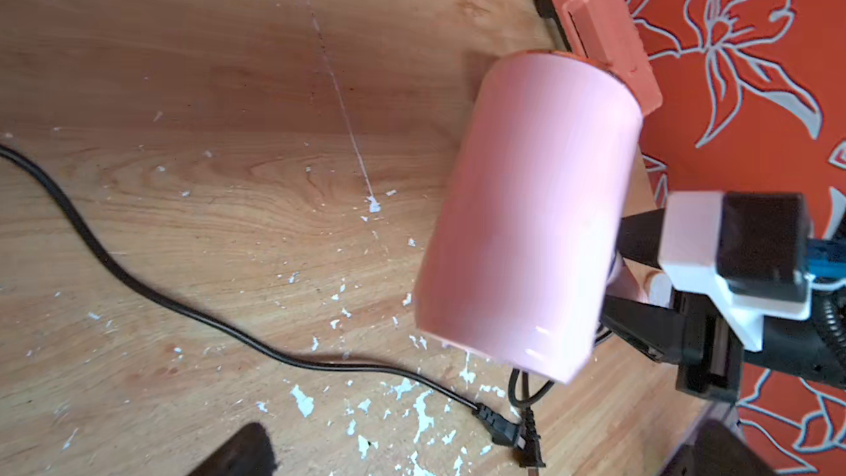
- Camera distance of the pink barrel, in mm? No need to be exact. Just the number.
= 157
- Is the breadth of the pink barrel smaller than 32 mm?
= no
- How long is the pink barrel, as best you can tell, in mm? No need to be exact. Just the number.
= 108
